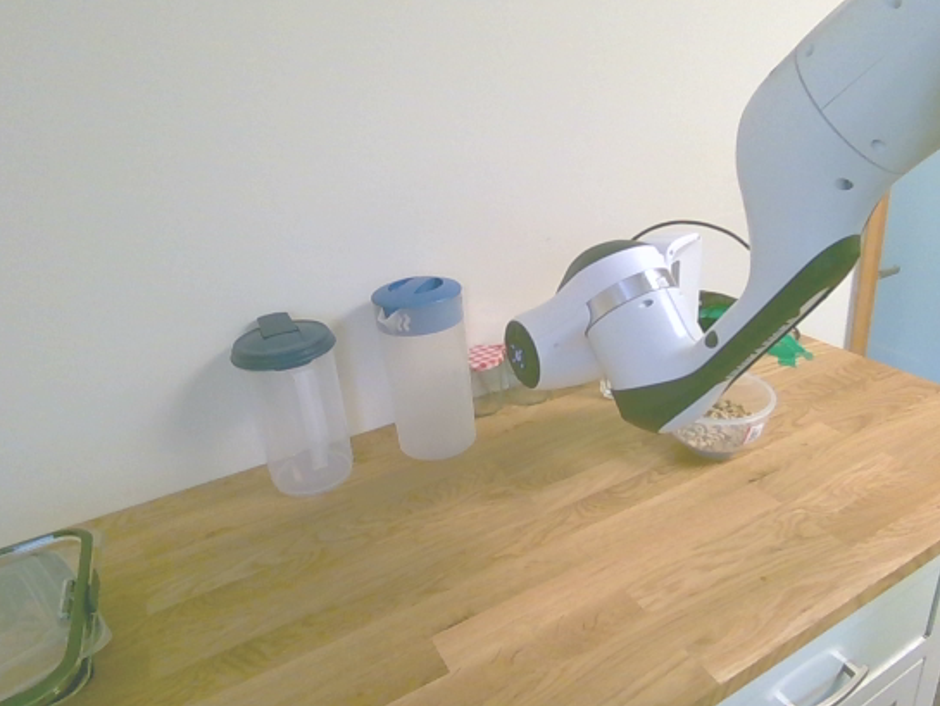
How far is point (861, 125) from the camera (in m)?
0.404
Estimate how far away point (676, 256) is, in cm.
75.3
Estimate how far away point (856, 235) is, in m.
0.467
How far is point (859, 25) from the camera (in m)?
0.392
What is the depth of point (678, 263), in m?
0.758
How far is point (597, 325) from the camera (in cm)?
61.0
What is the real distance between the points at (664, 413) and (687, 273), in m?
0.247
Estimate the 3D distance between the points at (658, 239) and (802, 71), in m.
0.331
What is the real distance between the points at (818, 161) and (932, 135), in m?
0.063
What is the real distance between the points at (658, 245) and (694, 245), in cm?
5.5
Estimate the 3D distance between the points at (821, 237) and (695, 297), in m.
0.350
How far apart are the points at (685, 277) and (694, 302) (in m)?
0.047
